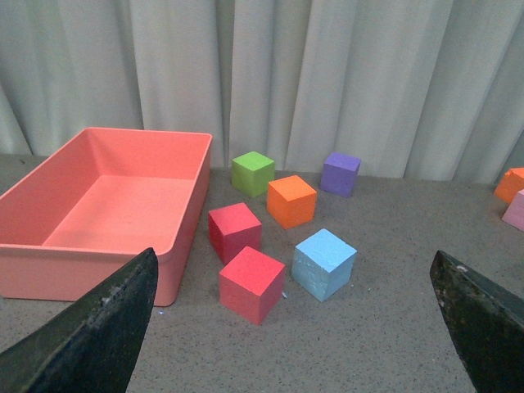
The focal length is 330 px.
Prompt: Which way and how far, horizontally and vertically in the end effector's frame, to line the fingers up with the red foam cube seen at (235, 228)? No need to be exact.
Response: Left 5 cm, then down 19 cm.

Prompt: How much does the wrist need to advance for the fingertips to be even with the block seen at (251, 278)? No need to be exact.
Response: 21 cm.

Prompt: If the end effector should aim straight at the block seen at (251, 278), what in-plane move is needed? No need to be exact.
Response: Left 2 cm, then down 20 cm.

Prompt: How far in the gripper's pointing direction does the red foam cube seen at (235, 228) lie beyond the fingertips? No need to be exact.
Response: 30 cm.

